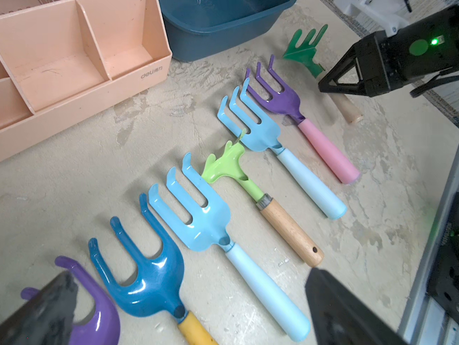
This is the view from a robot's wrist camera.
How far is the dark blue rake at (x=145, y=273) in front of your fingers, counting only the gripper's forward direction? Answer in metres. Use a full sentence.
The gripper's remaining advance to be level with the dark blue rake at (x=145, y=273) is 0.090 m.
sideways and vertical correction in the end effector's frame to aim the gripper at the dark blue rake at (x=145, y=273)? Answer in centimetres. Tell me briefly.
Move 4.7 cm to the left and 11.4 cm down.
